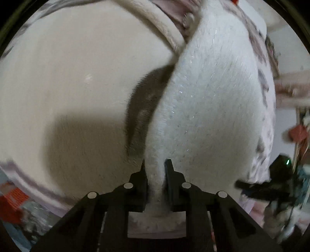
Does the camera see pixel (x=69, y=155) at a greater distance than pixel (x=216, y=128)? Format: JSON
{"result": false}
The beige fleece spread at (x=68, y=77) is how far from pixel (x=69, y=155)? I need it in centimeters. Format: JSON
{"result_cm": 8.7}
Ranking pixel (x=113, y=46) and pixel (x=208, y=111) by distance from the camera, which comes out farther? Format: JSON
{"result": "pixel (x=208, y=111)"}
Estimate depth: pixel (x=108, y=81). I need it in centimeters. Format: JSON
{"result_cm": 11.5}
Distance of the beige fleece spread at (x=68, y=77) from the lens? I need it in centimeters. Format: JSON
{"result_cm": 9.7}
